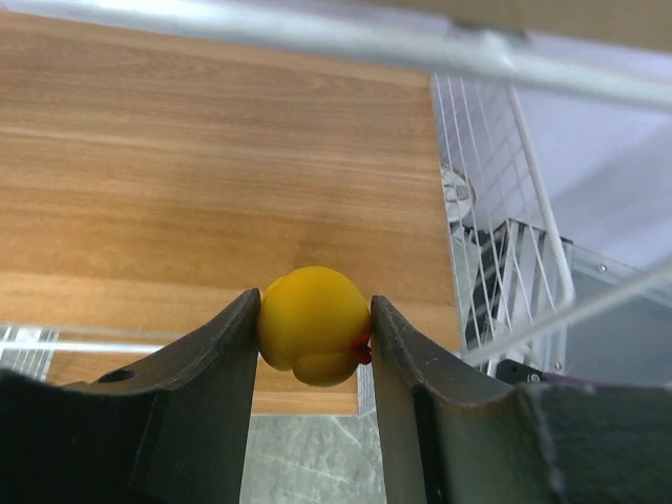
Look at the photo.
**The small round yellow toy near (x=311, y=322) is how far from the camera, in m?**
around 0.132 m

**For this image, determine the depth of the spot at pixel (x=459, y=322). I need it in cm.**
around 19.7 cm

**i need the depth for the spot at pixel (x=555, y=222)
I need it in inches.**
around 20.7 in

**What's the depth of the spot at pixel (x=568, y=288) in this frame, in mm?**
around 507 mm

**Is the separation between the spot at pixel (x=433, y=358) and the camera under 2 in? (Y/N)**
N

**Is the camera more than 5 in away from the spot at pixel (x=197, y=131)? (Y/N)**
Y

